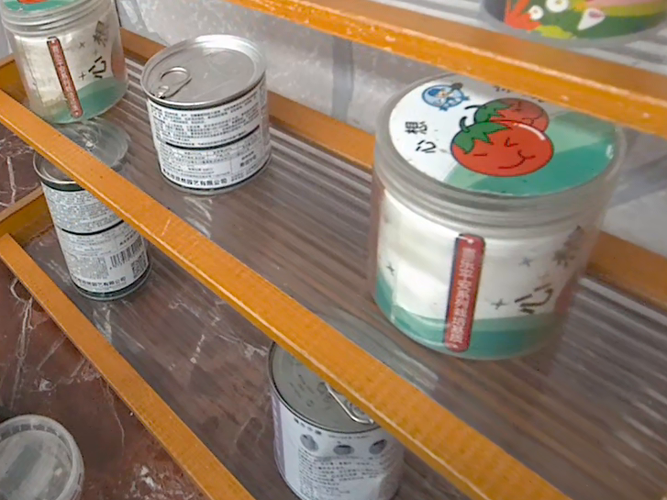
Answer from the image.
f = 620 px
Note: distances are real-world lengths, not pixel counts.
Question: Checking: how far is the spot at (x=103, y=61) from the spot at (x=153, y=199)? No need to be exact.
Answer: 12 cm

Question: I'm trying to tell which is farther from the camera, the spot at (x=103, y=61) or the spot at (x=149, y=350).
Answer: the spot at (x=149, y=350)

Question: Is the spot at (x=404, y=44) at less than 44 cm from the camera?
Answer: yep

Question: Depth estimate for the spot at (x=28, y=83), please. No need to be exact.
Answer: 41 cm

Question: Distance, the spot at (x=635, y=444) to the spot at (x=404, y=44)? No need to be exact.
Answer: 17 cm

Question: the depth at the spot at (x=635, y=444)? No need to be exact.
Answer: 29 cm

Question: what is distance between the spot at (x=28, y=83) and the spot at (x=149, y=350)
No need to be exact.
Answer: 22 cm

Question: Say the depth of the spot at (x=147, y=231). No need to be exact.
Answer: 36 cm

